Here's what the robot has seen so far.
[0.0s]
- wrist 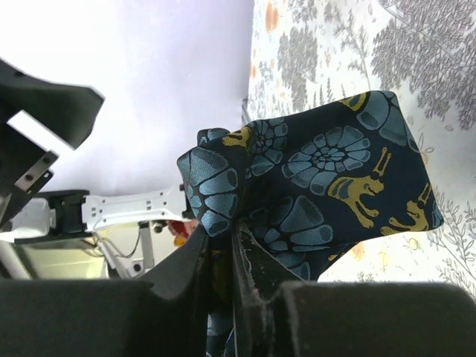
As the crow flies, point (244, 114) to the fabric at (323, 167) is 66.8 centimeters.
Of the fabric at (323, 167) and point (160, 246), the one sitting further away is point (160, 246).
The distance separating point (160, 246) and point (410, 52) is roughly 61.8 centimeters.
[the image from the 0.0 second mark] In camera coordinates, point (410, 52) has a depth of 21.4 centimeters.
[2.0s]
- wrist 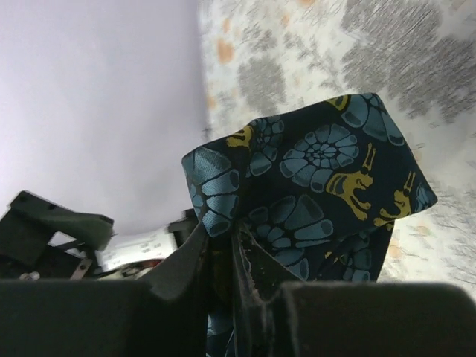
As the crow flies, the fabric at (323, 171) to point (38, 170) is 74.4 centimeters.
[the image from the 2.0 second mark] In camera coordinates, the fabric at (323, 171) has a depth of 14.7 centimeters.
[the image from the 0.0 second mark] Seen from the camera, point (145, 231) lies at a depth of 70.4 centimeters.
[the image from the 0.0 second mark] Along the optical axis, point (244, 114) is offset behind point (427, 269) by 58.0 centimeters.
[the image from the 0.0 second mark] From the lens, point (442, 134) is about 19.3 centimeters away.
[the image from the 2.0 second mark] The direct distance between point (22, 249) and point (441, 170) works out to 35.5 centimeters.
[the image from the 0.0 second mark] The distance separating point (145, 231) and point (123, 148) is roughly 25.4 centimeters.
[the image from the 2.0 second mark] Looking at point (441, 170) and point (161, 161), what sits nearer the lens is point (441, 170).
